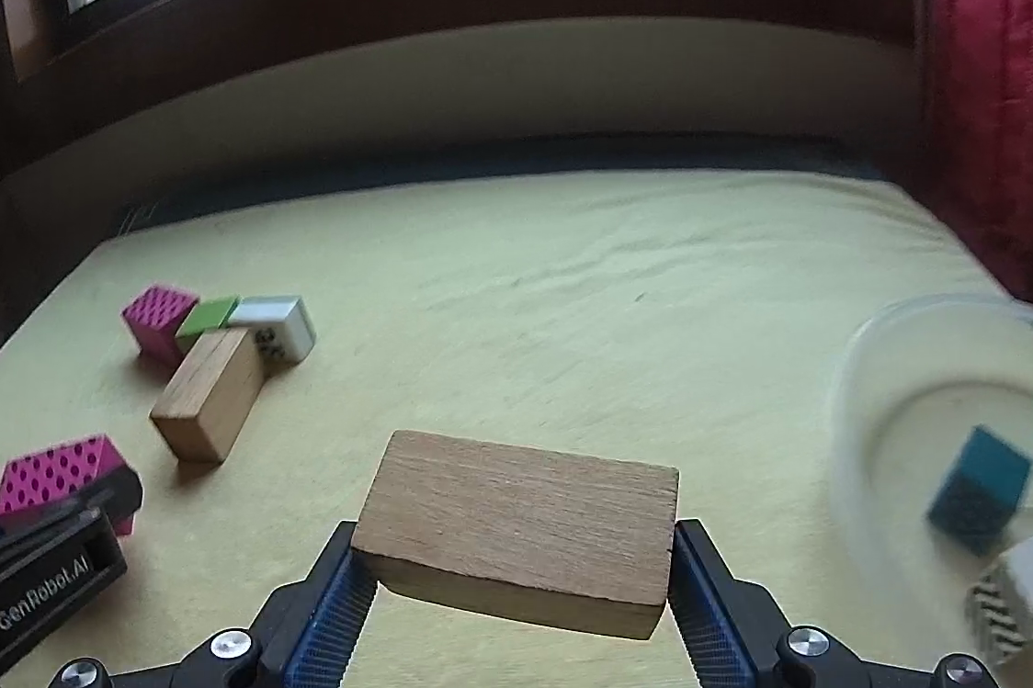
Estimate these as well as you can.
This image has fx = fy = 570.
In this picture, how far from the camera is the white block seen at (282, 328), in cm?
I'd say 25.4 centimeters.

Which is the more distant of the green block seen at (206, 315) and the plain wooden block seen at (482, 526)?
Farther: the green block

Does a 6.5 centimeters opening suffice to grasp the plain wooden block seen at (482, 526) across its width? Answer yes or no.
yes

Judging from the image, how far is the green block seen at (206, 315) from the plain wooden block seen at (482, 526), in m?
Roughly 0.233 meters.

